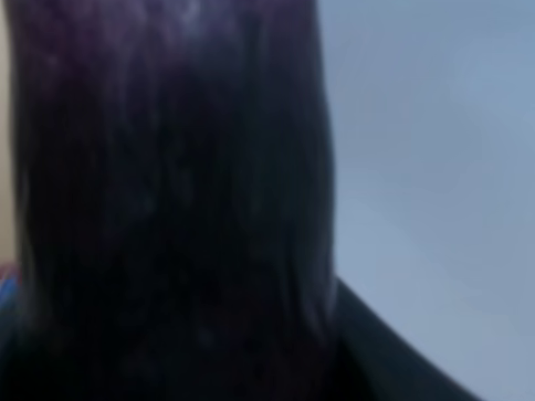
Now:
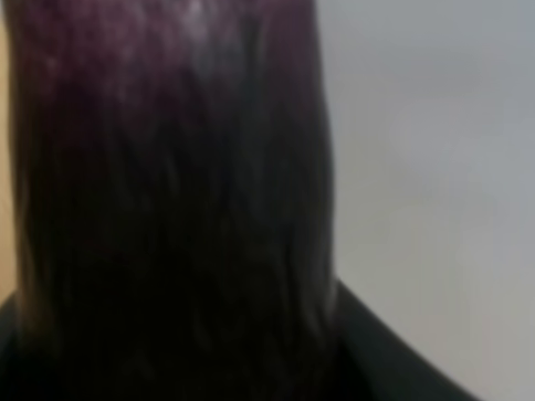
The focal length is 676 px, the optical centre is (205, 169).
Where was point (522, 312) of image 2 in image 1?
out of view
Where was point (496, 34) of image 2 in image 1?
out of view
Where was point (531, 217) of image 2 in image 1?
out of view
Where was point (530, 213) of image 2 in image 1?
out of view
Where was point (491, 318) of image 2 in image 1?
out of view
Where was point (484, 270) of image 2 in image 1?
out of view
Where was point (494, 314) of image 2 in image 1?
out of view
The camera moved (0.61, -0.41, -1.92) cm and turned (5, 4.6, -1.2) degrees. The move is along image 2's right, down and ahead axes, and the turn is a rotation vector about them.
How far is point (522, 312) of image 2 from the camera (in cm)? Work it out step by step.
Match in image 1: out of view, so can't triangulate
Depth by eye ≈ 39.5 cm
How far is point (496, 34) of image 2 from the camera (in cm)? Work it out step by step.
Match in image 1: out of view, so can't triangulate
Depth by eye ≈ 37.6 cm
